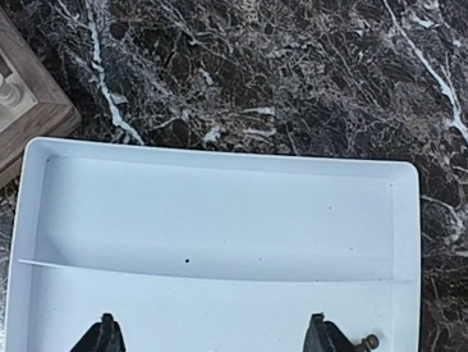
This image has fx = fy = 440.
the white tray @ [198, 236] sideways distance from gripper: 0.4 in left
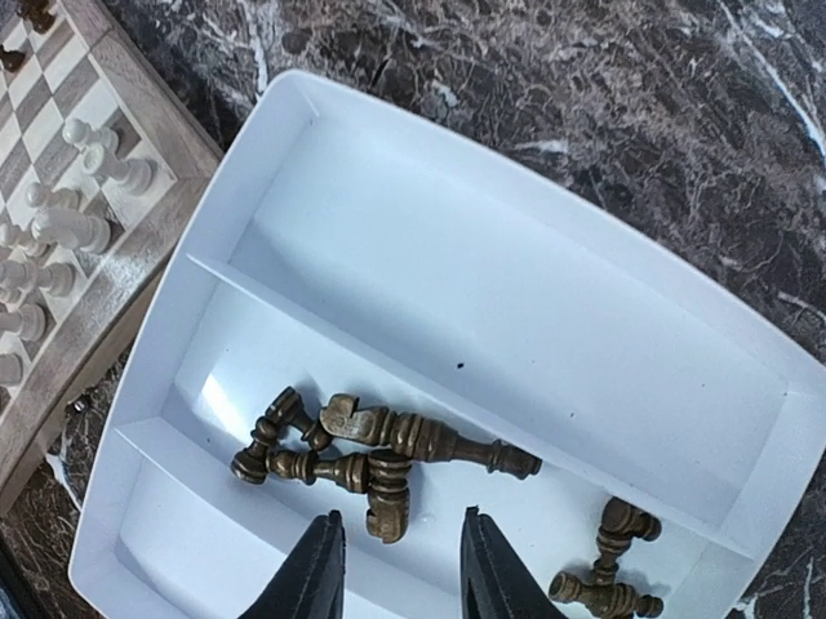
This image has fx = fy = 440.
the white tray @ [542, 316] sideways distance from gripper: 2.1 in right
